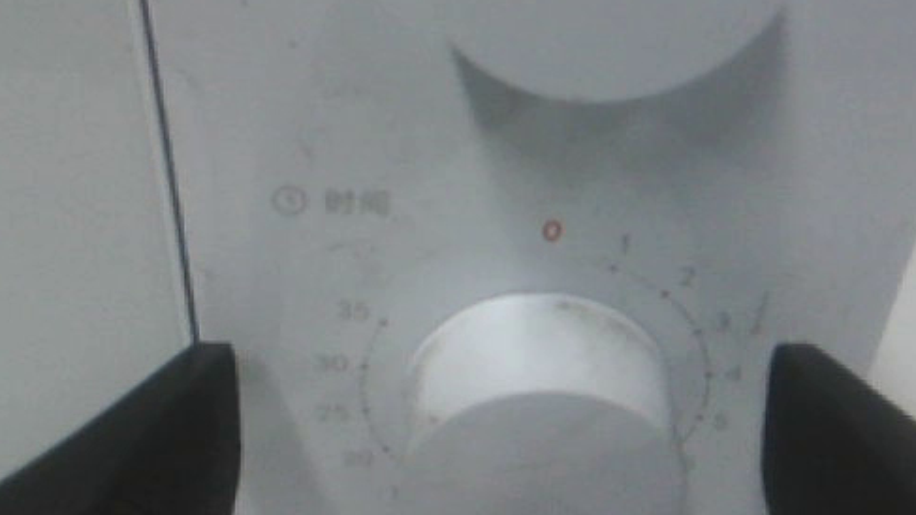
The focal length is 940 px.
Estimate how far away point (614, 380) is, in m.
0.116
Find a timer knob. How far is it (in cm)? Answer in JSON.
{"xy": [544, 406], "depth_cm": 11.4}
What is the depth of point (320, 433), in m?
0.138
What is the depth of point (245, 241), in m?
0.121
